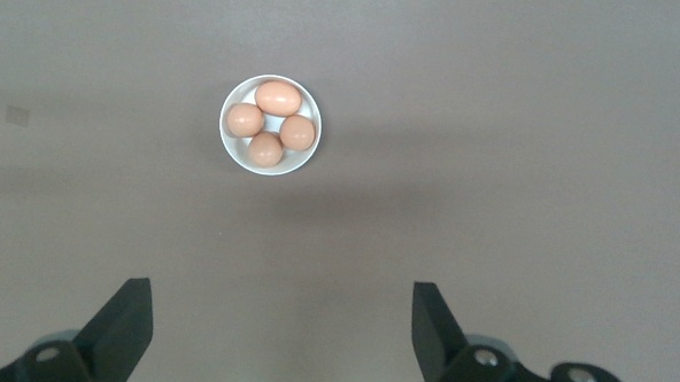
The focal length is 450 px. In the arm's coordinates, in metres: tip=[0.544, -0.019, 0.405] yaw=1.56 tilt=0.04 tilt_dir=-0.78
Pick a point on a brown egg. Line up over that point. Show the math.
Brown egg: at (298, 129)
Spot straight below the gripper: (312, 136)
Offset right in the picture: about -0.016 m
Offset up in the picture: about 0.009 m
Picture right, in the arm's axes = (cos(yaw), sin(yaw)) = (cos(1.56), sin(1.56)) = (0.011, 1.000)
Picture up, in the arm's axes = (-sin(yaw), cos(yaw)) = (-1.000, 0.011)
Move = offset right * picture right + offset up * picture up = -0.016 * (0.011, 1.000) + 0.009 * (-1.000, 0.011) = (-0.009, -0.016) m
New position = tip + move = (0.544, -0.019) + (-0.009, -0.016) = (0.535, -0.035) m
Distance to move = sqrt((-0.009)^2 + (-0.016)^2) = 0.018 m
Lined up already (within 0.02 m)? 0.018 < 0.02, so yes
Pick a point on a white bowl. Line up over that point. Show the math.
White bowl: at (237, 146)
Spot straight below the gripper: (312, 136)
Offset right in the picture: about -0.092 m
Offset up in the picture: about -0.013 m
Picture right, in the arm's axes = (cos(yaw), sin(yaw)) = (cos(1.56), sin(1.56)) = (0.011, 1.000)
Picture up, in the arm's axes = (-sin(yaw), cos(yaw)) = (-1.000, 0.011)
Move = offset right * picture right + offset up * picture up = -0.092 * (0.011, 1.000) + (-0.013) * (-1.000, 0.011) = (0.012, -0.092) m
New position = tip + move = (0.544, -0.019) + (0.012, -0.092) = (0.556, -0.111) m
Distance to move = sqrt(0.012^2 + (-0.092)^2) = 0.093 m
Lined up already (within 0.02 m)? 0.093 >= 0.02, so no
